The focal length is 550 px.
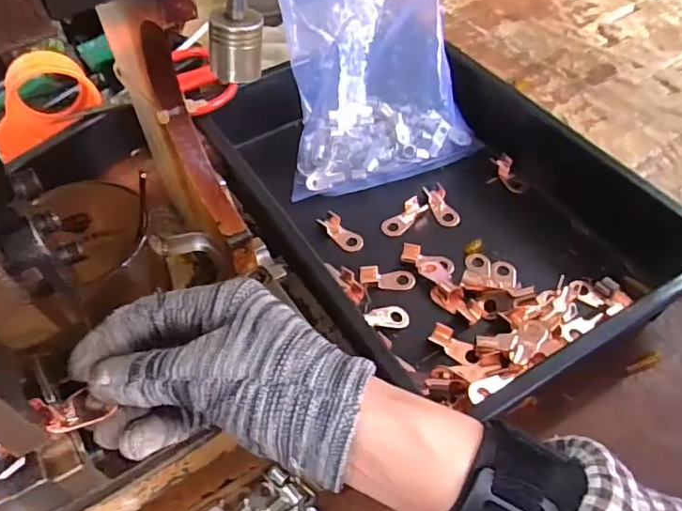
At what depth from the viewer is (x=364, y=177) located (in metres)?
0.485

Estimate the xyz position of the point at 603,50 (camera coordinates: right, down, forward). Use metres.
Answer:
(0.293, -0.229, 0.631)

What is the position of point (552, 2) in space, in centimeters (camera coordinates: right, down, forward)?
(26.2, -31.2, 70.0)

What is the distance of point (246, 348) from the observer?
0.211 m

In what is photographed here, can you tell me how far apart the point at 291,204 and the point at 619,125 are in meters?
0.333

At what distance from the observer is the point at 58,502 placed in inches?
9.28

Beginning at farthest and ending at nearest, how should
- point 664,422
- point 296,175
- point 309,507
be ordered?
point 296,175
point 664,422
point 309,507

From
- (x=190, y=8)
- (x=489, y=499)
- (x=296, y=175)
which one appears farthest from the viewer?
(x=296, y=175)

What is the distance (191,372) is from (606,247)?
0.356 meters

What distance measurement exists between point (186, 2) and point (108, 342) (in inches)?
5.70

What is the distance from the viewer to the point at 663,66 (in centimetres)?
61.2

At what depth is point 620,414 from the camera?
36.1 cm

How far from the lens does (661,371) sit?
37.7cm

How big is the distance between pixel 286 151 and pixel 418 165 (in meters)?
0.124

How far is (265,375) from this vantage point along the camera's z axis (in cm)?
20.4

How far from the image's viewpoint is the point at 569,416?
360mm

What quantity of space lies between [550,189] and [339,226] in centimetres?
18.4

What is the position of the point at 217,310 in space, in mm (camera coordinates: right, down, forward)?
(-54, 24, 234)

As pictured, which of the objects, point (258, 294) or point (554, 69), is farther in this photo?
point (554, 69)

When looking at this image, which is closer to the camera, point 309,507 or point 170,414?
point 170,414

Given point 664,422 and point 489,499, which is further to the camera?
point 664,422

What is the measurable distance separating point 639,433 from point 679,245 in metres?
0.131

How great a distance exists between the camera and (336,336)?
1.261ft
